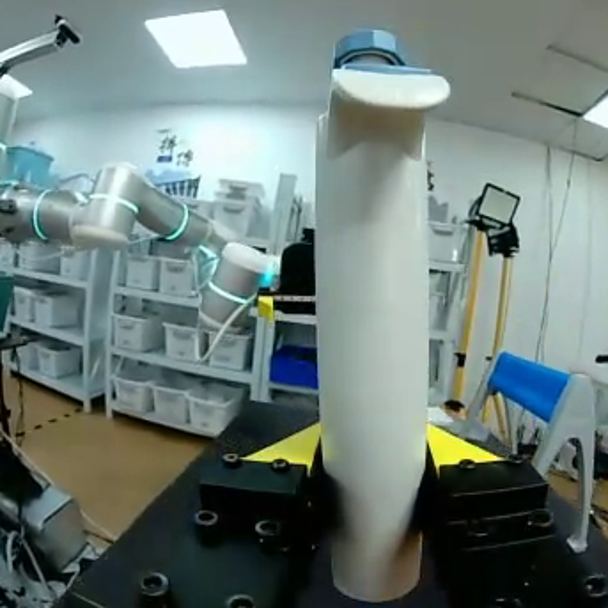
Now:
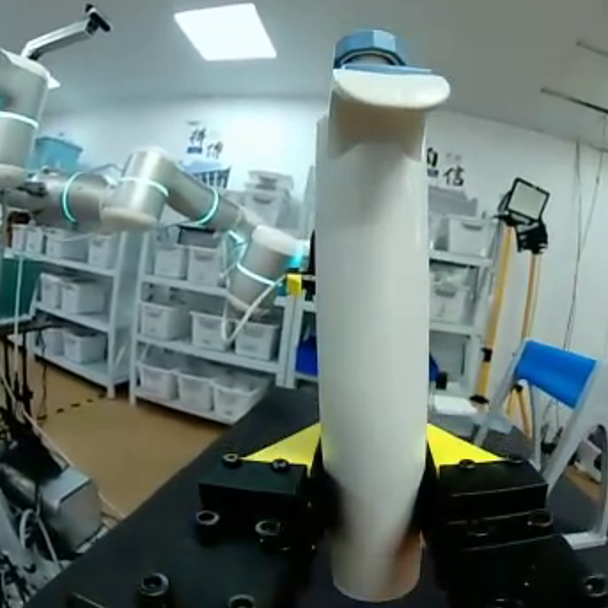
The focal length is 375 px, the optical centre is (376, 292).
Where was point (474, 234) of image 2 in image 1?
[445, 240]
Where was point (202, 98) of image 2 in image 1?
[173, 105]
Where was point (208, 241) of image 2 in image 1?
[179, 253]
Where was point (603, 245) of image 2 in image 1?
[575, 247]
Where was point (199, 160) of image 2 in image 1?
[169, 169]
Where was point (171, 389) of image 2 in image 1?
[146, 401]
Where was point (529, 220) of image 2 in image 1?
[500, 224]
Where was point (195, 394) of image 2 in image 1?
[171, 406]
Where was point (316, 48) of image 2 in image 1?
[289, 54]
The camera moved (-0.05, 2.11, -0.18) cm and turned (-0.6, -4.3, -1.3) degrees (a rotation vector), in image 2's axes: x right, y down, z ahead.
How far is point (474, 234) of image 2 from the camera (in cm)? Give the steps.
In image 1: (445, 240)
Lens distortion: small
Without the rotation = (445, 240) rotated by (0.6, 4.3, 1.3) degrees = (476, 237)
Disparity in y = 237 − 234 = 3 px, too small to triangulate
Depth by eye ≈ 221.3 cm
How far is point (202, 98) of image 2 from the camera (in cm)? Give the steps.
In image 1: (173, 105)
Lens distortion: too large to triangulate
Depth by eye ≈ 282.1 cm
